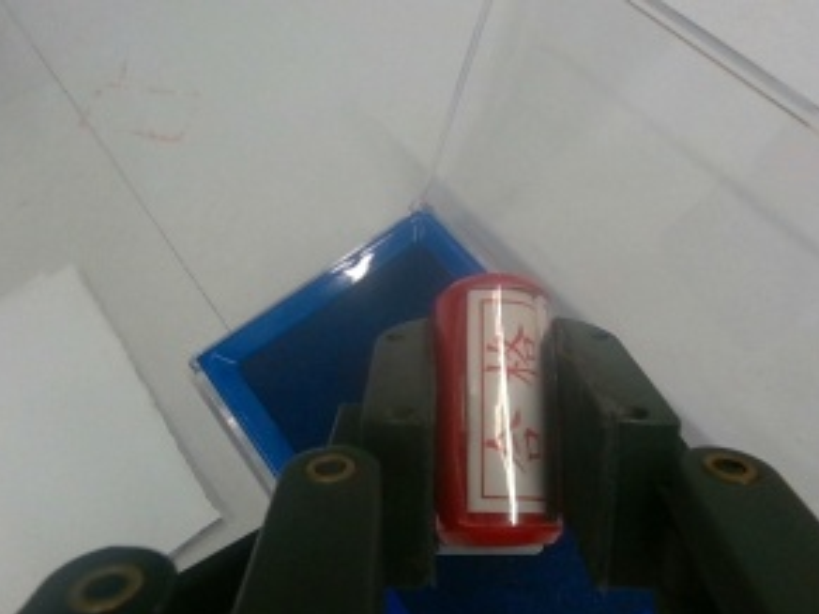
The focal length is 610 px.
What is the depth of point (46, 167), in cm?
22.6
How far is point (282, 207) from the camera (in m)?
0.214
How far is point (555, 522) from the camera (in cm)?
9.0
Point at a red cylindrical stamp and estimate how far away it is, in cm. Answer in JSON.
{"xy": [493, 463], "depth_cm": 9.0}
